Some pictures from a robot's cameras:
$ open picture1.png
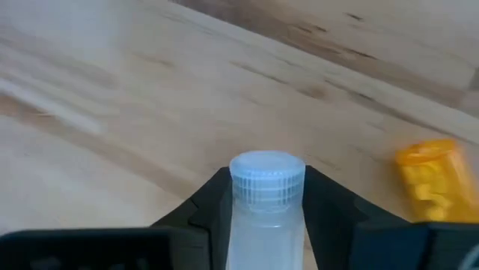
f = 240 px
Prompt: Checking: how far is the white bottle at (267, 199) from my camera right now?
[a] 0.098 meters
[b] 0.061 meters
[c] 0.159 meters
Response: [a]

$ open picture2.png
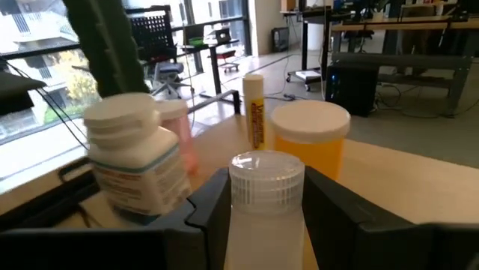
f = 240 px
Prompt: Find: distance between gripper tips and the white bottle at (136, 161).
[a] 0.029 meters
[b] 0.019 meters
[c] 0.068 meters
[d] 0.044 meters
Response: [c]

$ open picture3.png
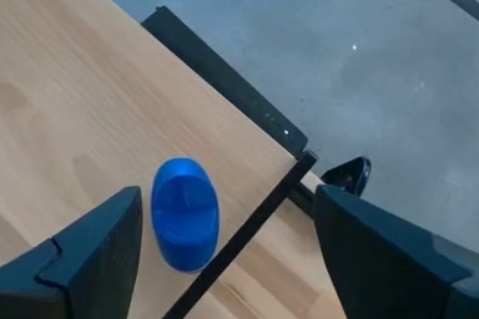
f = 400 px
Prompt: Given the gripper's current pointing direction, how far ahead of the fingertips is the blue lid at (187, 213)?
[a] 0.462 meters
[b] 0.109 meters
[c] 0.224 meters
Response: [b]

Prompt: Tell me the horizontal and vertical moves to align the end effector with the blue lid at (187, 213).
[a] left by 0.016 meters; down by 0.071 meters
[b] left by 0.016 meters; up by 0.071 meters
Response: [a]

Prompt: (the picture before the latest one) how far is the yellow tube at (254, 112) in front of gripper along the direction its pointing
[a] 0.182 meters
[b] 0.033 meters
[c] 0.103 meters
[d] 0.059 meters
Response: [c]

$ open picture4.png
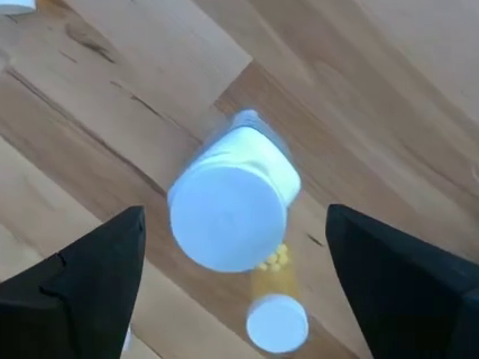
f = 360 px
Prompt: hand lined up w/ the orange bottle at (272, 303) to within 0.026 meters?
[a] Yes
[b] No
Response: [b]

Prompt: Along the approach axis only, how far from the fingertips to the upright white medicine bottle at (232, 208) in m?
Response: 0.005 meters

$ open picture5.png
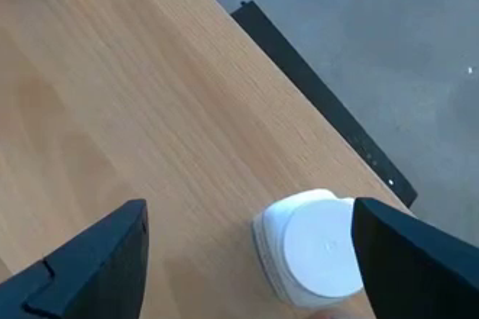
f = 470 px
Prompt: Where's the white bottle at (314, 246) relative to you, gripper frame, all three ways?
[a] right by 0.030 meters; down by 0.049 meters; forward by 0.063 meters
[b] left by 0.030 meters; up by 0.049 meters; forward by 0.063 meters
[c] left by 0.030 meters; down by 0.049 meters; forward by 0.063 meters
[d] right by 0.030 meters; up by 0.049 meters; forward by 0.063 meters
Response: [a]

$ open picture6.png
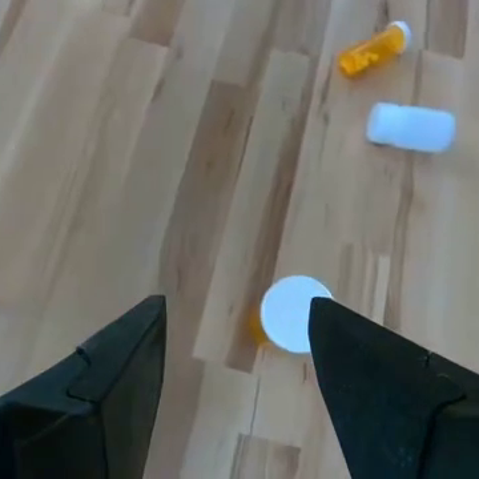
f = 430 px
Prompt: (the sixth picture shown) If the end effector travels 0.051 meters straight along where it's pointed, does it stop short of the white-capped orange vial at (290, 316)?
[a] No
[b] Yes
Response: [b]

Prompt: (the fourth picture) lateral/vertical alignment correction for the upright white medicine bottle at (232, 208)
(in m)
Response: Left by 0.002 meters; up by 0.001 meters

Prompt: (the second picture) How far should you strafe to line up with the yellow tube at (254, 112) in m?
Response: Left by 0.001 meters

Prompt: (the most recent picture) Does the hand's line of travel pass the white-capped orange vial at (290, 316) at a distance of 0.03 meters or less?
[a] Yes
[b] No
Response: [b]

